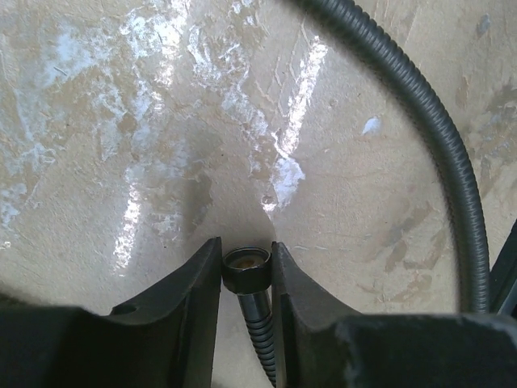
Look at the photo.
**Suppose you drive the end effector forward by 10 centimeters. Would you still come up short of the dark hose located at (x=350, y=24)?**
nope

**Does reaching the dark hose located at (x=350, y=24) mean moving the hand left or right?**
right

